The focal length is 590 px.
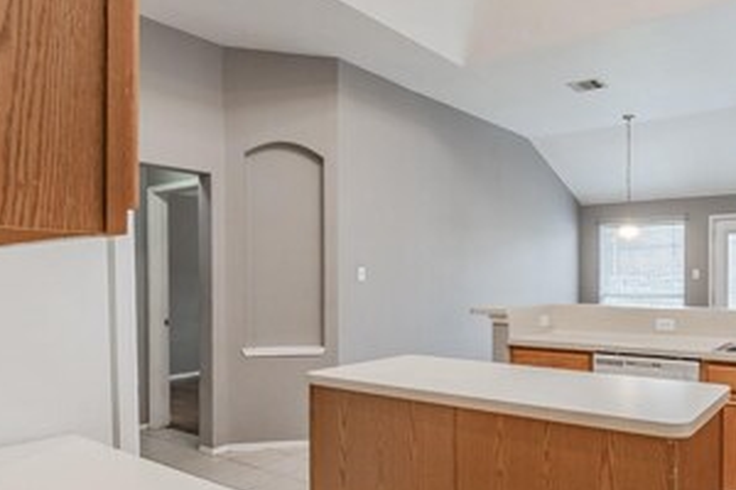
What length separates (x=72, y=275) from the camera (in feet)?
5.20

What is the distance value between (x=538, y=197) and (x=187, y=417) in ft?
14.1

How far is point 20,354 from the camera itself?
1507 mm

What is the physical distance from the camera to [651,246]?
717 cm

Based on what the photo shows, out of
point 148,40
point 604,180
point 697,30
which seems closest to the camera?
point 697,30

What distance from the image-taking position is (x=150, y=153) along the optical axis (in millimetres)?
4098

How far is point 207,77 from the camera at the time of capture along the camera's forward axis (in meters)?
4.44

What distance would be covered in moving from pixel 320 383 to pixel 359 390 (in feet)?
0.63

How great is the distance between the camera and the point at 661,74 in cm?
417

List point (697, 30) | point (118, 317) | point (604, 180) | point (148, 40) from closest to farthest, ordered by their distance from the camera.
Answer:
point (118, 317) → point (697, 30) → point (148, 40) → point (604, 180)

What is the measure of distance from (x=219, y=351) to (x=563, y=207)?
4.77 m

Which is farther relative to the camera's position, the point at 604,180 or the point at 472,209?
the point at 604,180

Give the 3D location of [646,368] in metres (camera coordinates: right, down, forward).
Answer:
(1.53, 0.68, 2.92)

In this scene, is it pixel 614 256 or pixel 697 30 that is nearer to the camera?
pixel 697 30

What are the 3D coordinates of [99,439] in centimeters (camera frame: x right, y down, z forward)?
(-63, 49, 159)

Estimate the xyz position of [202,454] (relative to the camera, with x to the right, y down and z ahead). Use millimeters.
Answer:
(-1094, 1496, 4413)

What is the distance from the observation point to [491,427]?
1724 mm

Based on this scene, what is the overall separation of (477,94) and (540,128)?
127 cm

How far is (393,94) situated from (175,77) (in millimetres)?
1572

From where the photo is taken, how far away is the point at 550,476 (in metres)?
1.59

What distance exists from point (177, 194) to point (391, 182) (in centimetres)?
204

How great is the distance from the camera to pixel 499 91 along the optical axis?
489 centimetres
